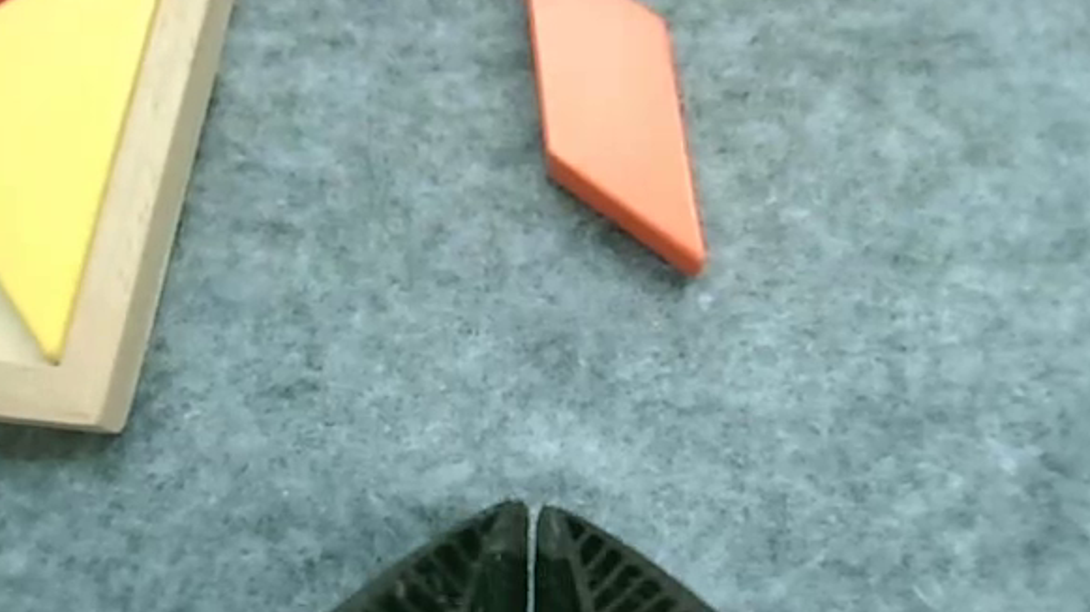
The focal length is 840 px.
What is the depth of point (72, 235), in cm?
14.9
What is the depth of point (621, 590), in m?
0.109
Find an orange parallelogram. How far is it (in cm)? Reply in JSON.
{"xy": [616, 98], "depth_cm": 15.5}
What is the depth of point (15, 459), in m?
0.149
